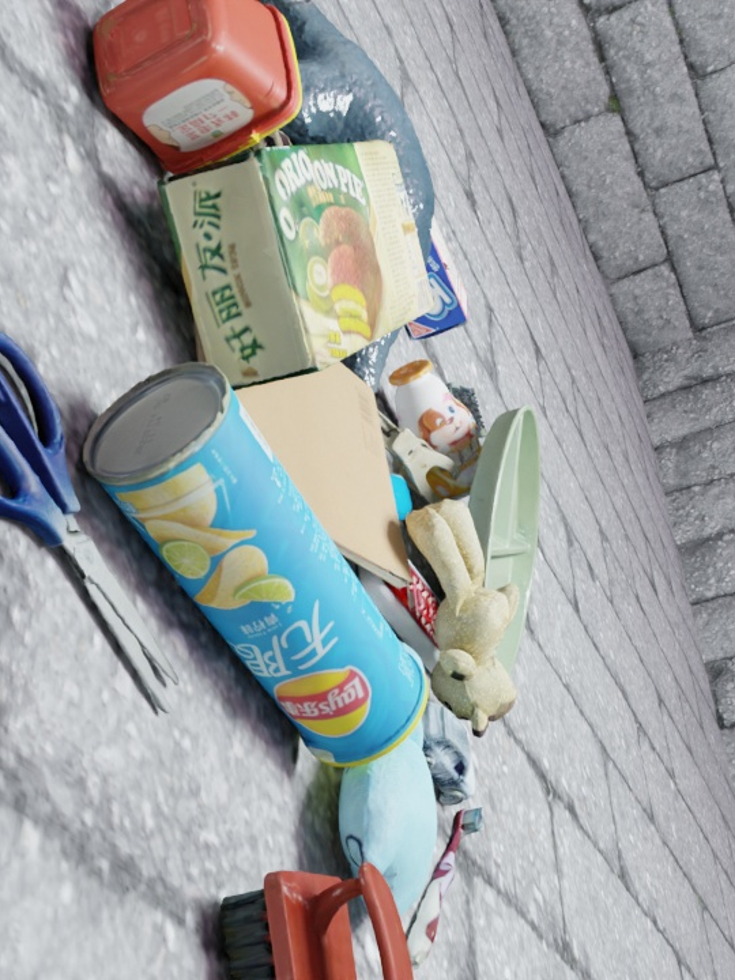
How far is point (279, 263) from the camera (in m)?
0.69
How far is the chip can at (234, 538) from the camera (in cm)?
57.6
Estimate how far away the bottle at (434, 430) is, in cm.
96.8
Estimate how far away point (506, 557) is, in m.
0.96
